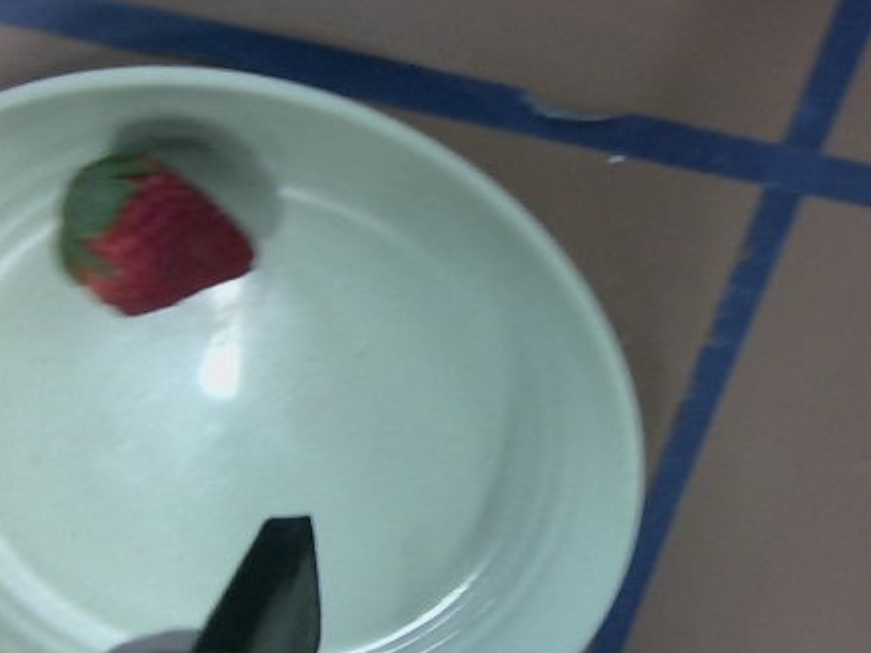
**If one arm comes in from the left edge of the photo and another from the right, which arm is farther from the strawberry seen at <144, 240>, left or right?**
right

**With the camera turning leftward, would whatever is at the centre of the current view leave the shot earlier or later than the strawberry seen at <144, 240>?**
earlier

